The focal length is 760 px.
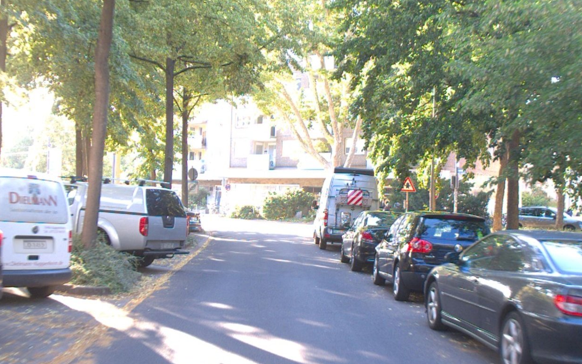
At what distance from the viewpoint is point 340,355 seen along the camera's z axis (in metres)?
7.58

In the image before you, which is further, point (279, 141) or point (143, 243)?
point (279, 141)

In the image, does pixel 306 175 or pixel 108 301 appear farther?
pixel 306 175

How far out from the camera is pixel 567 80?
1343 cm

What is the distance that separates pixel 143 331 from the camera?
8.67 m

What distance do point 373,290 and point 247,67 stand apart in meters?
13.4

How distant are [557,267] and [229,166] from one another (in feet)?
228

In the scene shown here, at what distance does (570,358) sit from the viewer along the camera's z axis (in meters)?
6.26

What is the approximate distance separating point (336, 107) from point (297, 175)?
13.4 m

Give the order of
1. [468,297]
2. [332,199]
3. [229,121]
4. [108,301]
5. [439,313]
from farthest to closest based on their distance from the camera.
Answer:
[229,121], [332,199], [108,301], [439,313], [468,297]

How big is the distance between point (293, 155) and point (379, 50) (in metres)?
46.5

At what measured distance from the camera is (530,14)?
12511mm

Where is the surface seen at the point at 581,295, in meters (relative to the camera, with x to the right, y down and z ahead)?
(2.42, 0.90, 6.33)

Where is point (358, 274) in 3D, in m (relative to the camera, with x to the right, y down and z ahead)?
(1.50, 1.97, 16.85)

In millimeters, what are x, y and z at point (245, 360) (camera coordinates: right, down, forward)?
(-438, 1626, 7196)

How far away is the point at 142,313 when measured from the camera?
33.4 feet

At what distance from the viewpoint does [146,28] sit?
22.2 metres

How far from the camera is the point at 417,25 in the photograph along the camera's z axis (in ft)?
69.5

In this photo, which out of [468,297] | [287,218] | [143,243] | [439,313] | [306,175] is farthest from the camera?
[306,175]

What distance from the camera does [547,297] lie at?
661 centimetres

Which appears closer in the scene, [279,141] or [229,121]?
[279,141]

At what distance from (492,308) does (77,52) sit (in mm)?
15426

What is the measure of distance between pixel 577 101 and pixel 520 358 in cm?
850
